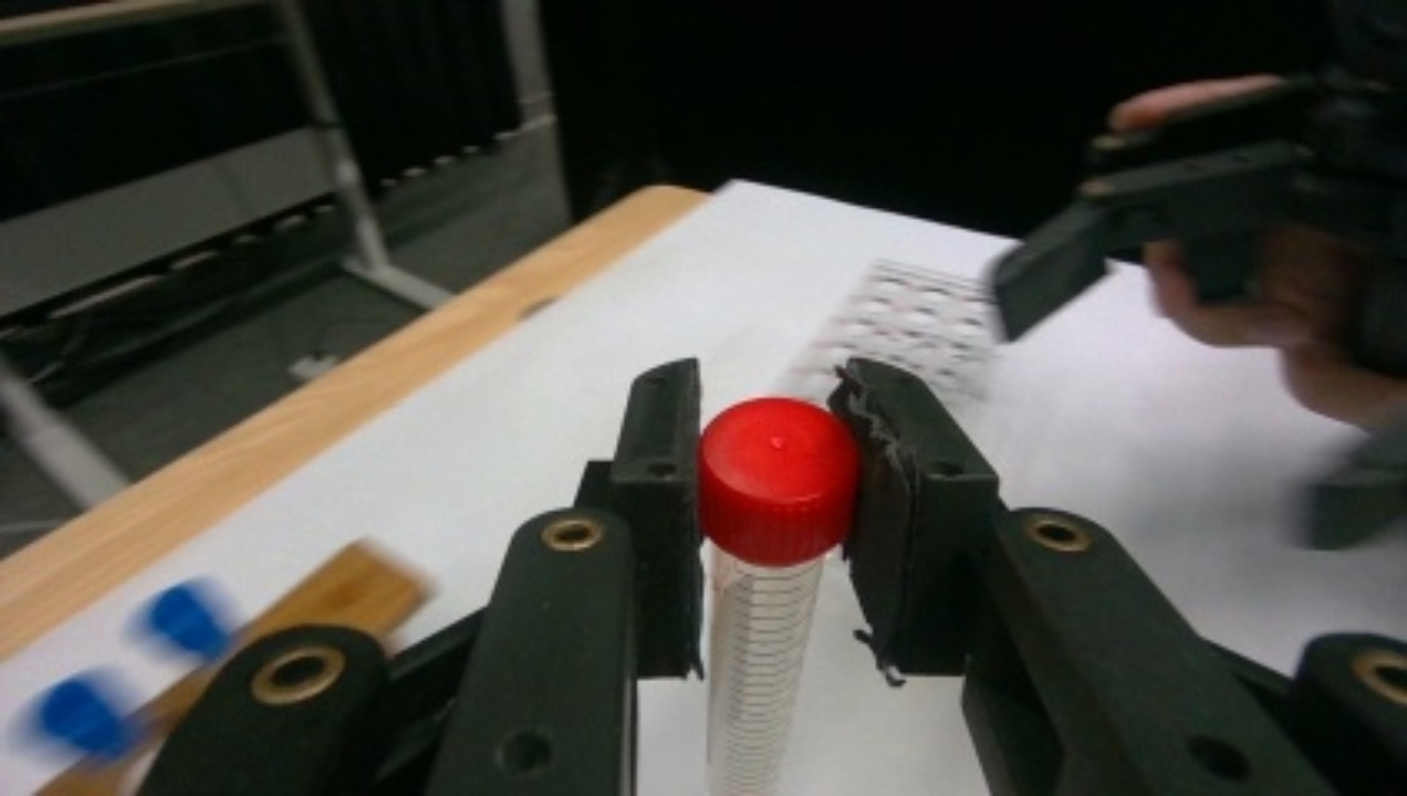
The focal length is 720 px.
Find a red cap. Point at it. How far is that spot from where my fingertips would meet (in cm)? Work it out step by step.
Where the fingertips would meet: at (764, 446), depth ≈ 11.4 cm
Red cap: at (778, 456), depth ≈ 8.9 cm
Ahead = object depth - fingertip depth = 8.9 - 11.4 = -2.5 cm
Right of the fingertips ≈ 0.0 cm
Down from the fingertips ≈ 0.0 cm
Distance = √(ahead² + right² + down²) = √((-2.5)² + 0.0² + 0.0²) = 2.5 cm
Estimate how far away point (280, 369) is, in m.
1.529
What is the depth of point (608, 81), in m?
1.454
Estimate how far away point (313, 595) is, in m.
0.224
